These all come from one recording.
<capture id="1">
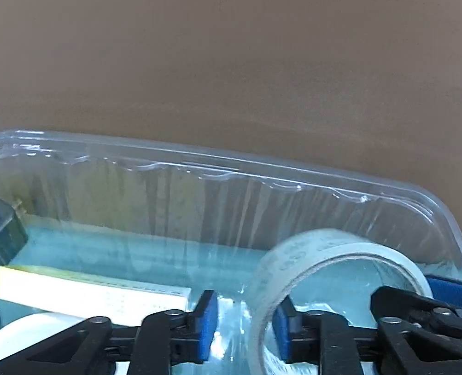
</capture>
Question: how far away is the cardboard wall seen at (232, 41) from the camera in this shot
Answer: 16.7 cm.

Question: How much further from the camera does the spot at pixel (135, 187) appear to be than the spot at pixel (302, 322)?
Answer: 10.3 cm.

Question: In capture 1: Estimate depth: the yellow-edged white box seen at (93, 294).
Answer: 18.0 cm.

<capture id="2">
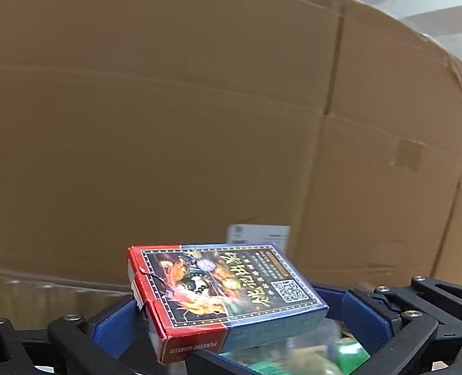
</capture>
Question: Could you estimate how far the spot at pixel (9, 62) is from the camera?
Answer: 30.1 cm.

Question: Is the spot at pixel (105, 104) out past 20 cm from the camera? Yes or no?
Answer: Yes.

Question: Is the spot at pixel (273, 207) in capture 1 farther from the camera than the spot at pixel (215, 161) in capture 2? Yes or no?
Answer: No.

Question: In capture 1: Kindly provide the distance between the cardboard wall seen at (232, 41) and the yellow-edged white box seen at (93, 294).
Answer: 15.7 cm.

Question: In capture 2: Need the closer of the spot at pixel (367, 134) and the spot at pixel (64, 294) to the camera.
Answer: The spot at pixel (64, 294).

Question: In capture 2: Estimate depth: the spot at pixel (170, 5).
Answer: 33.9 cm.

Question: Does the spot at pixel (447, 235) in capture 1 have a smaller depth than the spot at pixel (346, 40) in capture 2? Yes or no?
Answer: Yes.

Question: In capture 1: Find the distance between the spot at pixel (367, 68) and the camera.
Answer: 16.8 cm.

